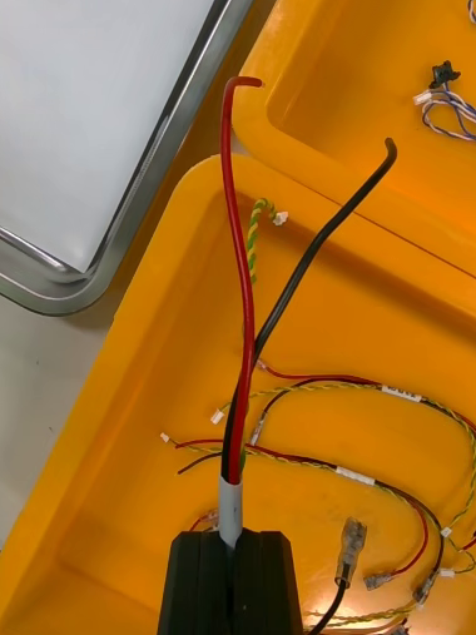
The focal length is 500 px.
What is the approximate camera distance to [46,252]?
0.292 m

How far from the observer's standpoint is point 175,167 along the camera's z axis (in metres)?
0.278

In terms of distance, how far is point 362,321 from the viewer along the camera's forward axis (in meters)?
0.285

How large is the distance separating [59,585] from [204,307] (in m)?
0.207

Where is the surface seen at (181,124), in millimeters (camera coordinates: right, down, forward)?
(-28, -96, 244)

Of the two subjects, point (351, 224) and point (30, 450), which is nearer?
point (351, 224)

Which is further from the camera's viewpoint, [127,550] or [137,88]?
[127,550]

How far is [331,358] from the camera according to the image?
0.953 feet

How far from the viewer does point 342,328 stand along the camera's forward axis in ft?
0.940

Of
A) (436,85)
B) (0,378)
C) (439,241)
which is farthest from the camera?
(0,378)

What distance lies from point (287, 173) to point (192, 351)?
0.128 meters

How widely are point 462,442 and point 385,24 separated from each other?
23.8cm

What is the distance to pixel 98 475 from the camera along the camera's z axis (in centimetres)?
31.9

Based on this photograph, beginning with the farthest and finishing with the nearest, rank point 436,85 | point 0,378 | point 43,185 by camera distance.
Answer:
point 0,378 → point 43,185 → point 436,85

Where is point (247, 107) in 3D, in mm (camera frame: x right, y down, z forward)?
(4, -89, 207)

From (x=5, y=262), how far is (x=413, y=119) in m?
0.237

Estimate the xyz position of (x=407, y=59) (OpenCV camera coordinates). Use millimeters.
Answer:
(90, -136, 257)

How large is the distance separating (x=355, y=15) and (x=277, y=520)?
295 mm

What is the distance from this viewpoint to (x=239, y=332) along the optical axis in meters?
0.292

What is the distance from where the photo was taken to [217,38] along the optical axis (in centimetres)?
23.4

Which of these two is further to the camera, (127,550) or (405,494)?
(127,550)

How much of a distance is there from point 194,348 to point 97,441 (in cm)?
7.6

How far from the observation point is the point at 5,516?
0.338m
